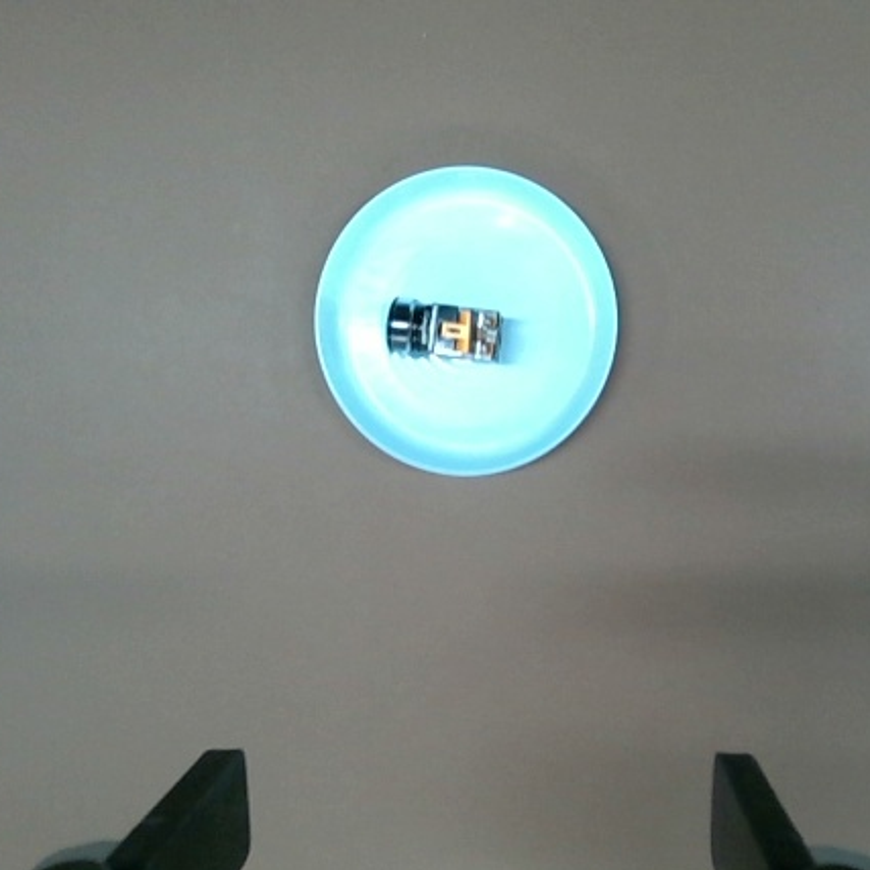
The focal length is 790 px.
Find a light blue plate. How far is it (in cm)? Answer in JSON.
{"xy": [463, 235], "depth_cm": 48.7}
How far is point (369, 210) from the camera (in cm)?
47.6
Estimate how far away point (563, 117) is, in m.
0.48
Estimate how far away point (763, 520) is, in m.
0.51
